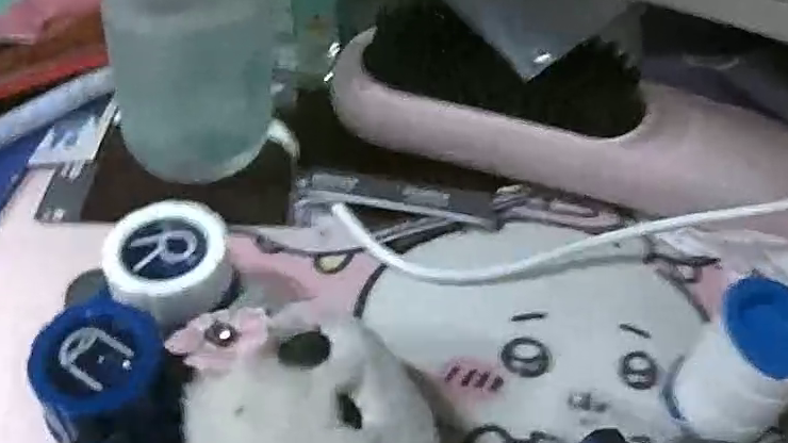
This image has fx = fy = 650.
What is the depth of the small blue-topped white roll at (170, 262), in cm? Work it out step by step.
True size ≈ 2.9 cm
Edges: (110, 292), (227, 235)
Apparent size = sqrt((227 - 110)^2 + (292 - 235)^2) = 130 px
Depth = focal length * true size / apparent size = 650 * 2.9 / 130 = 14.5 cm
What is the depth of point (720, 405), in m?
0.127
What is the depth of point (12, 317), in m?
0.158
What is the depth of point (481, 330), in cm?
16.1
